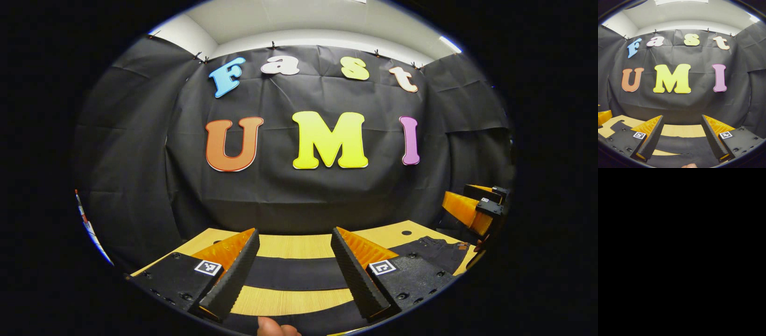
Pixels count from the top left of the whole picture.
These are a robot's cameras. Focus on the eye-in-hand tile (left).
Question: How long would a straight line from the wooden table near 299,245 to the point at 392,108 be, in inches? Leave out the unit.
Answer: 35.1

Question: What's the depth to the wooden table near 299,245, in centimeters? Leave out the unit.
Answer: 53.9

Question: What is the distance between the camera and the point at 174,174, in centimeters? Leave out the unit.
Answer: 61.8

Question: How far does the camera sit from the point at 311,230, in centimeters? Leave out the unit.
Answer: 63.4

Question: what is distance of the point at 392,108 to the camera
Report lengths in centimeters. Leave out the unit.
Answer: 62.8

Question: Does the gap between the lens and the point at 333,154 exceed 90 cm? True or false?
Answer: False.

